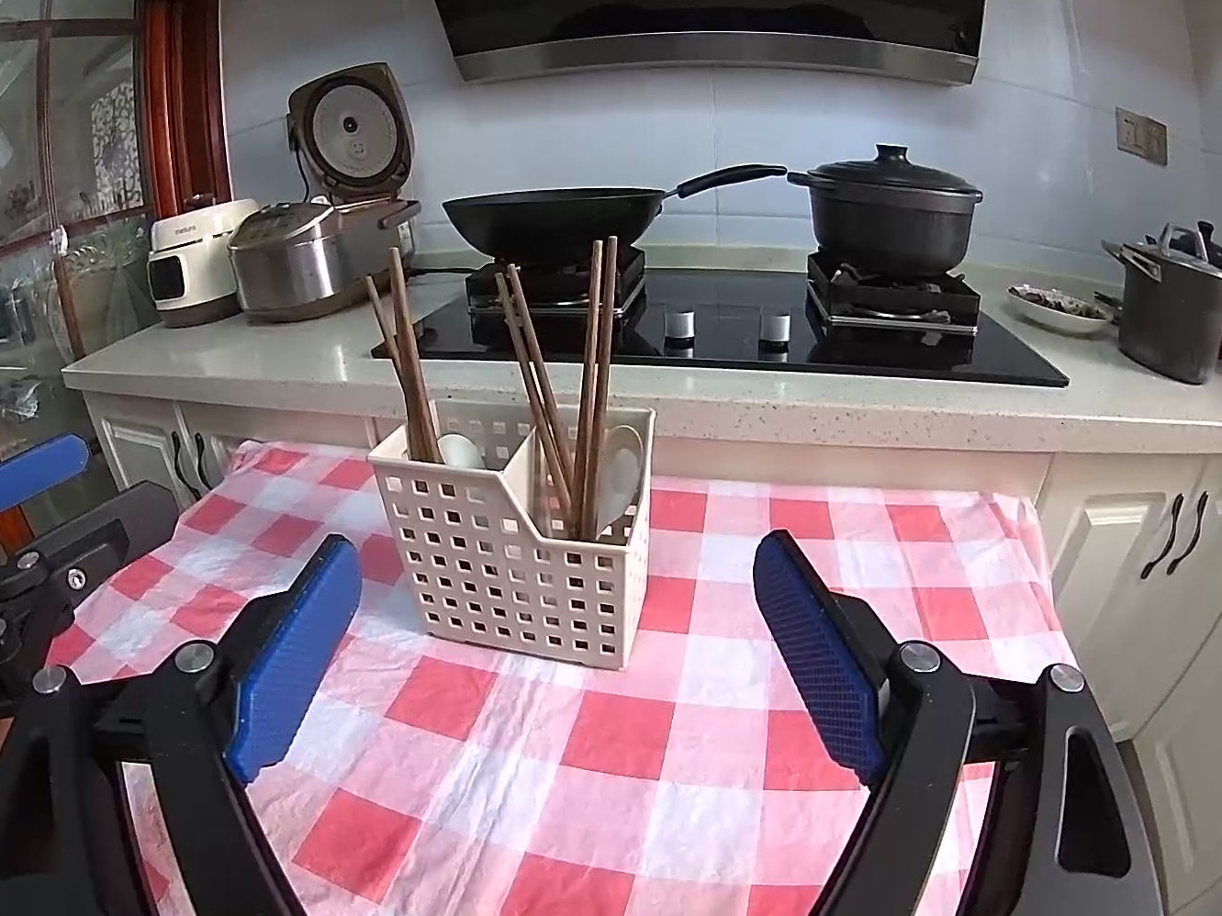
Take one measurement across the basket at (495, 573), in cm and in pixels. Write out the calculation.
Real size ≈ 15.9 cm
Opposite edges: (503, 648), (513, 405)
Size in pixels = √((513 − 503)² + (648 − 405)²) = 243 px
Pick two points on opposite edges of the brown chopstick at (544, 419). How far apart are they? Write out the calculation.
Real size ≈ 15.0 cm
Opposite edges: (506, 284), (572, 516)
Size in pixels = √((572 − 506)² + (516 − 284)²) = 241 px
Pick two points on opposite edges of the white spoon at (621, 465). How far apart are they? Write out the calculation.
Real size ≈ 6.2 cm
Opposite edges: (614, 523), (626, 426)
Size in pixels = √((626 − 614)² + (523 − 426)²) = 98 px
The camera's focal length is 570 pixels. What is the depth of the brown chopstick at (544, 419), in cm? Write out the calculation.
Distance = focal length × real size ÷ size in pixels = 570 × 15.0 ÷ 241 = 35.5 cm
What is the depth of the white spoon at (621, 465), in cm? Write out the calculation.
Distance = focal length × real size ÷ size in pixels = 570 × 6.2 ÷ 98 = 36.1 cm
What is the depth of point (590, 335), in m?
0.319
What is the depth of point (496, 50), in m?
0.846
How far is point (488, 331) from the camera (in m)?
0.681
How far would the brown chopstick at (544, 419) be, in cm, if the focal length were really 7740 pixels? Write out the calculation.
Distance = focal length × real size ÷ size in pixels = 7740 × 15.0 ÷ 241 = 481.7 cm
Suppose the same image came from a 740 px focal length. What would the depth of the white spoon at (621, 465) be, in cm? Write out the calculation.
Distance = focal length × real size ÷ size in pixels = 740 × 6.2 ÷ 98 = 46.8 cm
